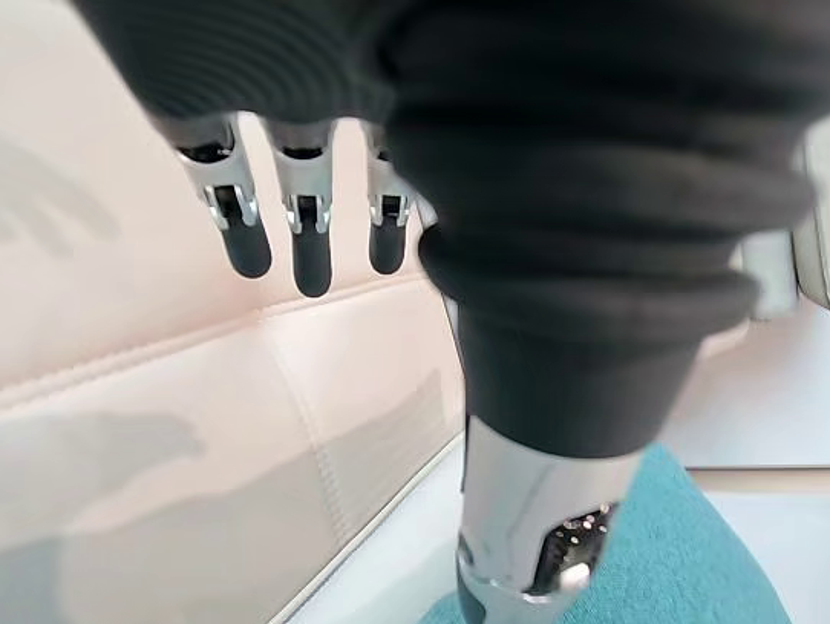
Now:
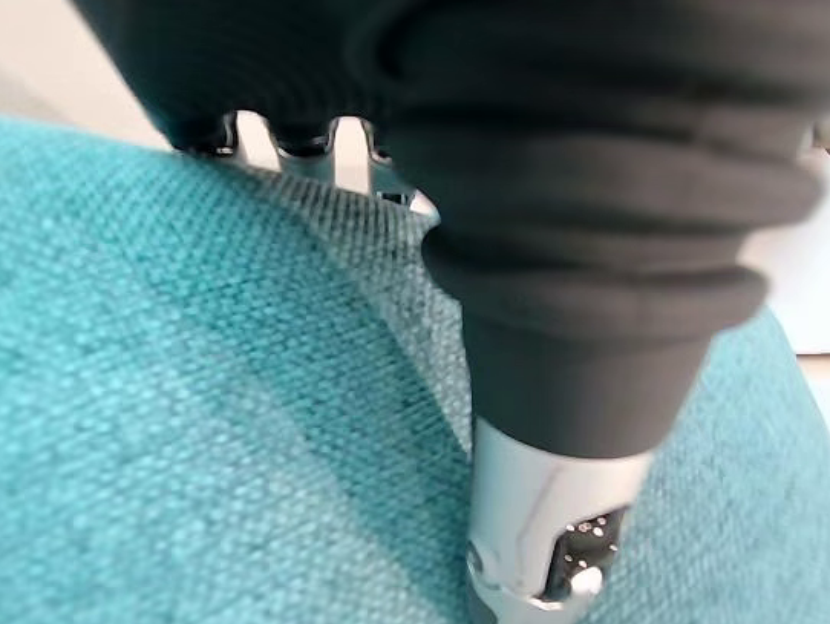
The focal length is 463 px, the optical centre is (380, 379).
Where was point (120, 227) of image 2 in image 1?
out of view
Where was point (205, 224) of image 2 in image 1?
out of view
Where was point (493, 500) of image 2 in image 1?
moved
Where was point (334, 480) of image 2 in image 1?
out of view
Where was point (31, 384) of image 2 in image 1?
out of view
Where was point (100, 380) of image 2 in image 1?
out of view
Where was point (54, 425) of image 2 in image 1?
out of view
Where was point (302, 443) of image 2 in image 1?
out of view
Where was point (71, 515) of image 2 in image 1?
out of view
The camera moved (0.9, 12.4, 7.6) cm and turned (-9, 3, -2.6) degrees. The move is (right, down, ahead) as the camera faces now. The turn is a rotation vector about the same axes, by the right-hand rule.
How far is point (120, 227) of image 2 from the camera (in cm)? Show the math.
Same point in image 1: out of view, so can't triangulate
Depth by eye ≈ 8.4 cm
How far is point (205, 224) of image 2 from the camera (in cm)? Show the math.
Same point in image 1: out of view, so can't triangulate
Depth by eye ≈ 8.9 cm
